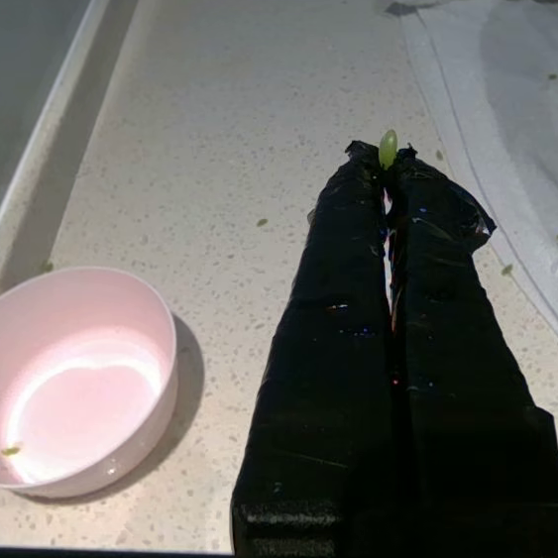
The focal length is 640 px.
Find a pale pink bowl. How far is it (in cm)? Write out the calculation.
Pixel: (54, 390)
Endpoints: (54, 273), (54, 498)
Apparent span = 498 − 273 = 225 px
True span ≈ 11.6 cm
Depth = focal length × true span ÷ apparent span = 640 × 11.6 ÷ 225 = 33.0 cm
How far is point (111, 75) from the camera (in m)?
0.53
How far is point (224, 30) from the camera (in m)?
0.56
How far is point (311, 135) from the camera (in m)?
0.46
